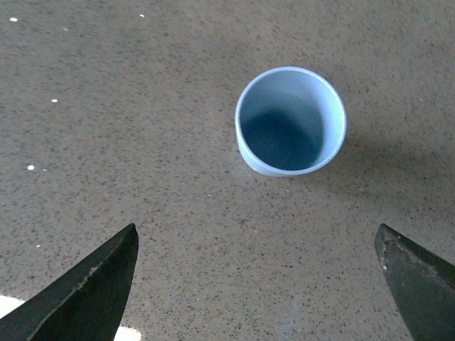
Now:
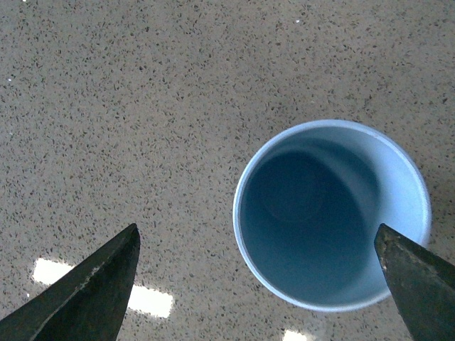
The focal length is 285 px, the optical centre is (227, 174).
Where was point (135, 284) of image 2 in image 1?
[148, 219]
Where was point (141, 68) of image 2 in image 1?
[159, 61]
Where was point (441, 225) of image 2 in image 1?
[370, 172]
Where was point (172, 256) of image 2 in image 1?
[178, 196]
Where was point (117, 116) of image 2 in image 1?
[140, 93]
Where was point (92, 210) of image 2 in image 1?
[116, 161]
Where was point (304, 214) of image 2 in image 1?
[277, 163]
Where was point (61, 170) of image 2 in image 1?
[93, 131]
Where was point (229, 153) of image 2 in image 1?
[222, 121]
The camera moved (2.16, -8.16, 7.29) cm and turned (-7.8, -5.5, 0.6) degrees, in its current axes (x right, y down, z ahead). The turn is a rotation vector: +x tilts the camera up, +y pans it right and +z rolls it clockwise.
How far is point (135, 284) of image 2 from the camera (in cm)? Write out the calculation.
In image 1: (148, 219)
Lens distortion: small
Corrected for the turn = (148, 219) rotated by (7.8, 5.5, -0.6) degrees = (178, 180)
Parallax in y = 180 - 284 = -104 px
Pixels from centre = 180 - 174 = 6 px
Depth = (focal length · move down - pixels from centre · move ahead) / parallax = (285 · (-8.16) - 6 · 7.29) / (-104) = (-2325.6 - 43.74) / (-104) = -2369.34 / (-104) = 22.8 cm
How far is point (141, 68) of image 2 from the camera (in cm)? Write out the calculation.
In image 1: (159, 61)
Lens distortion: small
Corrected for the turn = (159, 61) rotated by (7.8, 5.5, -0.6) degrees = (182, 17)
Parallax in y = 17 - 68 = -51 px
Pixels from centre = 17 - 174 = -157 px
Depth = (focal length · move down - pixels from centre · move ahead) / parallax = (285 · (-8.16) - (-157) · 7.29) / (-51) = (-2325.6 - (-1144.53)) / (-51) = -1181.07 / (-51) = 23.2 cm
